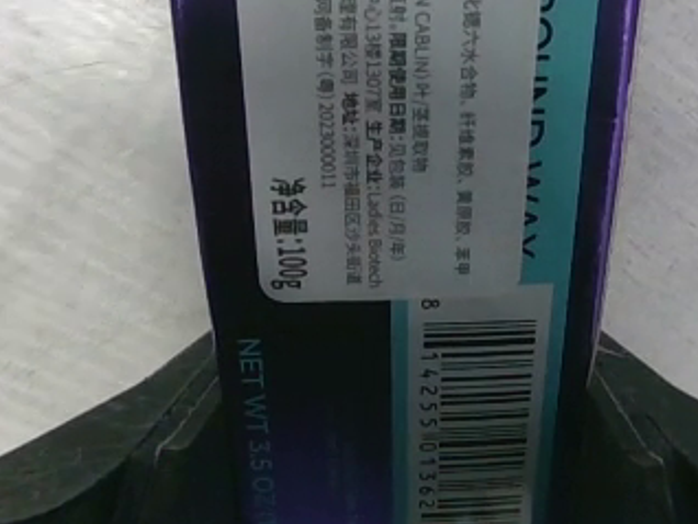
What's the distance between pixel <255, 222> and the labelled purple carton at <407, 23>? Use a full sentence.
A straight line from pixel <255, 222> to the labelled purple carton at <407, 23> would be 0.028 m long.
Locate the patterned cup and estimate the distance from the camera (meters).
The camera can't see the patterned cup from here.
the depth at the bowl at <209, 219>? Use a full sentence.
I don't see any bowl in this image.
